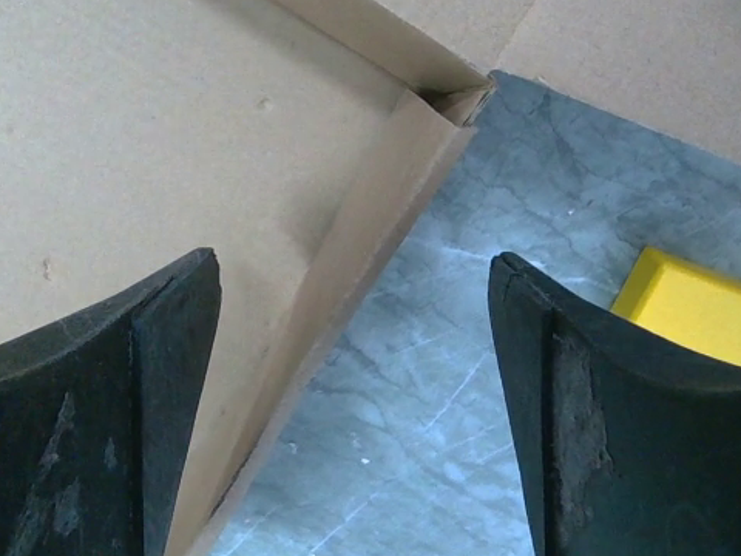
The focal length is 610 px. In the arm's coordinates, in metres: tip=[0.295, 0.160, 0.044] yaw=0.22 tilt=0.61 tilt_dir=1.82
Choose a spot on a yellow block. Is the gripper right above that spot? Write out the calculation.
Yellow block: pixel (727, 320)
Where the gripper would land: (364, 257)
Gap right in the picture ≈ 0.105 m
Gap up in the picture ≈ -0.028 m
Picture right, in the arm's axes = (cos(yaw), sin(yaw)) = (cos(0.22), sin(0.22)) = (0.976, 0.218)
Picture up, in the arm's axes = (-sin(yaw), cos(yaw)) = (-0.218, 0.976)
Move = gap right · picture right + gap up · picture up = 0.105 · (0.976, 0.218) + (-0.028) · (-0.218, 0.976) = (0.109, -0.004) m
Goal = tip + move = (0.295, 0.160) + (0.109, -0.004) = (0.404, 0.156) m
Distance to move = √(0.109² + (-0.004)²) = 0.109 m
Lined up (within 0.02 m)? 0.109 ≥ 0.02, so no
